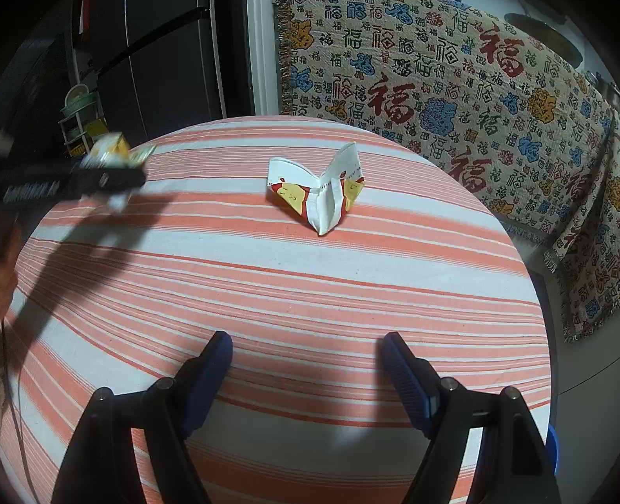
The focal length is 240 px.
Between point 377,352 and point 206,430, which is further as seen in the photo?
point 377,352

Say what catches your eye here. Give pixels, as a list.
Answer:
- dark cabinet (164, 65)
- wrapper (109, 151)

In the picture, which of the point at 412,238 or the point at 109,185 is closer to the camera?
the point at 109,185

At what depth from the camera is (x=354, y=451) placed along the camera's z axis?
0.080 m

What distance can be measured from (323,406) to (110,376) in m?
0.126

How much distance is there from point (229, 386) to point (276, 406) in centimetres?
2.6

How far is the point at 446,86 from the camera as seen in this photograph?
0.391 meters

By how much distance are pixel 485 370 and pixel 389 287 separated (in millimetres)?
83

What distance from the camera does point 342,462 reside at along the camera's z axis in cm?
7.7

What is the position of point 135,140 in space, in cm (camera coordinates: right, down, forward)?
(-80.2, -53.6, 81.6)

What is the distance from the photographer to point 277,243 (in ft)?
0.543

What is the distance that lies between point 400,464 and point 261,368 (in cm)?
8.5

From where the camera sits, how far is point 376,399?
98 millimetres

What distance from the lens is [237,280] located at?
0.144 m

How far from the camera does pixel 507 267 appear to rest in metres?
0.156

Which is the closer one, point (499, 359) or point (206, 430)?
point (206, 430)

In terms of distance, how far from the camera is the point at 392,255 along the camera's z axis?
0.528ft

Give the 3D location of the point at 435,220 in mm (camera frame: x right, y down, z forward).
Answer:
(110, -29, 191)
